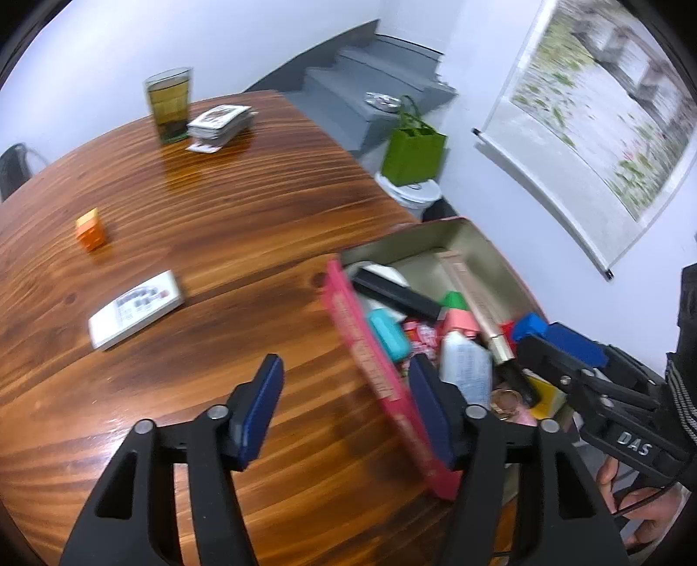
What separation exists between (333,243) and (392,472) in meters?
0.232

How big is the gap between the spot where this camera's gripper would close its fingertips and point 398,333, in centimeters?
6.7

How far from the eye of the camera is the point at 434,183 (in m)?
1.201

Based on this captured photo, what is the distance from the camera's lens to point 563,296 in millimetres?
797

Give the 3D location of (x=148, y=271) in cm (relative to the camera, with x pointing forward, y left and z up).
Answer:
(22.5, 20.3, 2.1)

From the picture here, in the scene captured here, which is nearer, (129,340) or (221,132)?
(129,340)

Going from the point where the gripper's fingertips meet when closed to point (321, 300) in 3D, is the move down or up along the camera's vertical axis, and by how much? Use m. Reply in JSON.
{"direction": "up", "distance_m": 0.026}

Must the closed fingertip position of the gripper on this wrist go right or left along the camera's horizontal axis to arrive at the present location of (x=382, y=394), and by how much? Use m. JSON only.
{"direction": "right", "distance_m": 0.031}

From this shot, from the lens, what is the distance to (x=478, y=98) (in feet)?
2.842

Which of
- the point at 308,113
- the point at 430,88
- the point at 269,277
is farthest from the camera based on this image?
the point at 308,113

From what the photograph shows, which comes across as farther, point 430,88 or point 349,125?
point 349,125

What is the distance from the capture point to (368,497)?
0.528 ft

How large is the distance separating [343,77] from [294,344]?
1.792 m

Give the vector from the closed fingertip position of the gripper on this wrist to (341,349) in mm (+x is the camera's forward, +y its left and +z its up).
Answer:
(95, 1, -15)

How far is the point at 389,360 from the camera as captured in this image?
165mm

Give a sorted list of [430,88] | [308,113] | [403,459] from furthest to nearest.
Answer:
[308,113], [430,88], [403,459]

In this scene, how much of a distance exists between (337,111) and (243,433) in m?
1.510

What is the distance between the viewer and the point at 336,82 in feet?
4.023

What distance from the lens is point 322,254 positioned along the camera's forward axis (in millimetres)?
276

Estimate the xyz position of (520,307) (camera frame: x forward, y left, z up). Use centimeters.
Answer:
(24.2, -19.1, -1.7)

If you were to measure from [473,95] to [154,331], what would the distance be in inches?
54.99

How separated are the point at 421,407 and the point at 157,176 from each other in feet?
1.421

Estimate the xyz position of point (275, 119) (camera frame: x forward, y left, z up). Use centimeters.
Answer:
(44.2, 13.5, 34.5)

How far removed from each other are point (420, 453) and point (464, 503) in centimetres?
15.0

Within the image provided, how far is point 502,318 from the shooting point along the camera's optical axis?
27.0 cm

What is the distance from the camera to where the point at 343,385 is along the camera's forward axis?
20.9 cm

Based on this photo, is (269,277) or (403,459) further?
(269,277)
